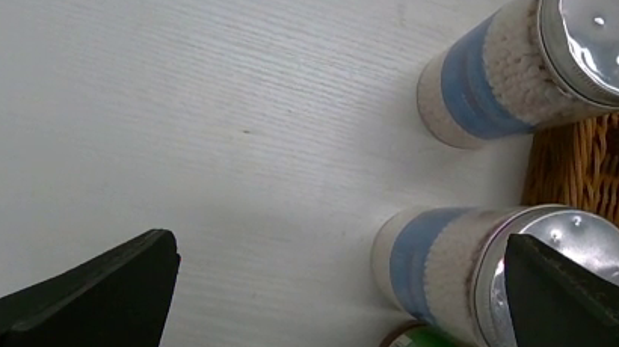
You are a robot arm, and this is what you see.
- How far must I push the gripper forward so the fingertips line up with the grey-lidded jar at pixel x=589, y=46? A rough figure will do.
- Approx. 8 cm
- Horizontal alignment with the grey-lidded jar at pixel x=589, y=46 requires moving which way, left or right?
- Right
